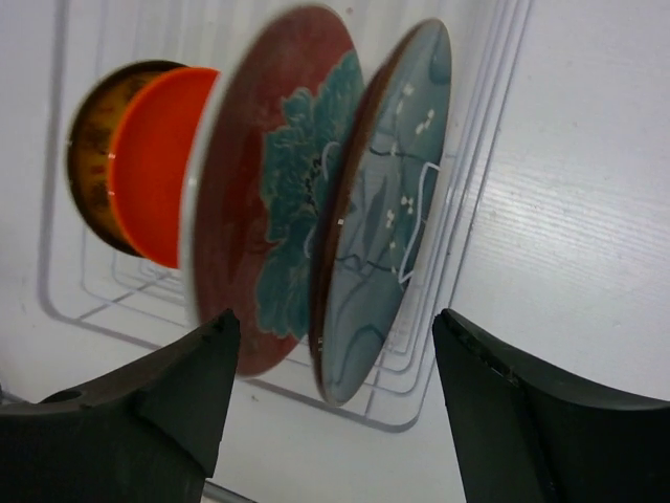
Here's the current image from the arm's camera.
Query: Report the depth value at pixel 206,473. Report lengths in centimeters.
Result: 11.4 centimeters
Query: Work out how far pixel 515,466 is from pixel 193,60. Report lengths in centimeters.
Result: 40.8 centimeters
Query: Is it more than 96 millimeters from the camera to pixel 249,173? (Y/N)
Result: Y
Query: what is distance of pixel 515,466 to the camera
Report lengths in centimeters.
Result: 8.2 centimeters
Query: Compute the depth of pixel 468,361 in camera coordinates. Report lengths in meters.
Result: 0.110 meters
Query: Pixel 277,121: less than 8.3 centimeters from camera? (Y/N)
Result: N
